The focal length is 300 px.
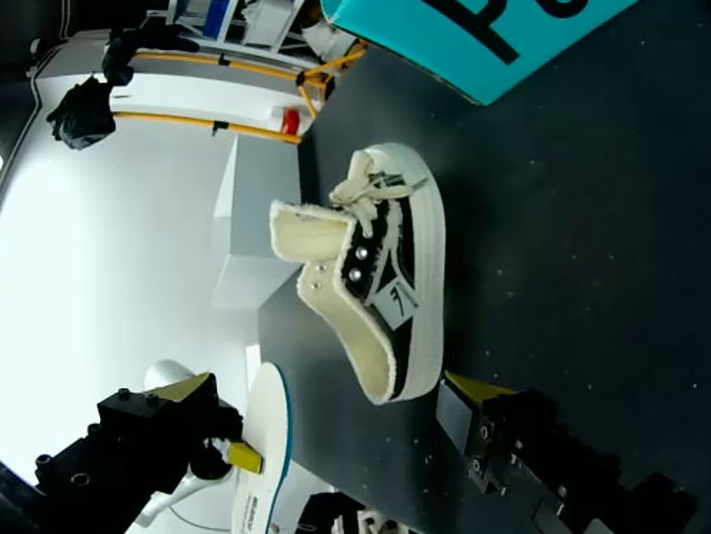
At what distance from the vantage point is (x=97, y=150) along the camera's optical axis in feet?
4.500

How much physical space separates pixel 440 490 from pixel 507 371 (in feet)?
0.469

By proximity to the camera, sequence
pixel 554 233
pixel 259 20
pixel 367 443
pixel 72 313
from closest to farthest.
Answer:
pixel 554 233
pixel 367 443
pixel 72 313
pixel 259 20

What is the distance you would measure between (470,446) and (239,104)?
2.520 m

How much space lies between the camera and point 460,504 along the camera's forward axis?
202mm

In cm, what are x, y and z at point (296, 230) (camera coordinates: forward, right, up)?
(26.5, -5.3, 3.3)

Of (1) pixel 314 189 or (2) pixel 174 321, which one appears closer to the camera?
(1) pixel 314 189

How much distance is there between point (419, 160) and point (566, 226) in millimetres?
153

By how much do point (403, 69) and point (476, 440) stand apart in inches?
15.47

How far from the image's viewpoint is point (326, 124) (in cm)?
51.2

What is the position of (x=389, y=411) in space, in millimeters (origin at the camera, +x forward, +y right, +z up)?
(312, 40, -163)

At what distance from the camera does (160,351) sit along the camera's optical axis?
4.435ft

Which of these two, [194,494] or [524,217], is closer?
[524,217]

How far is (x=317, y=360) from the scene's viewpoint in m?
0.476

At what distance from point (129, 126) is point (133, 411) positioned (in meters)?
2.372

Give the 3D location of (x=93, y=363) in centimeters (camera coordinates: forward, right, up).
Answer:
(111.3, -141.3, -52.6)

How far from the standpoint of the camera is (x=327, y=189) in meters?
0.488

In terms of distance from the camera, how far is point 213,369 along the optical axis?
58.43 inches

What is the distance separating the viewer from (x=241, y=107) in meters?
2.031

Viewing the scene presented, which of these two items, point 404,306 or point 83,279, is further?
point 83,279

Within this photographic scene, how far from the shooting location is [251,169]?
0.556 metres

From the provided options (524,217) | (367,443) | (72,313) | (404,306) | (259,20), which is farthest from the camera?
(259,20)

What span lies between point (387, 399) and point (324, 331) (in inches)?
9.01
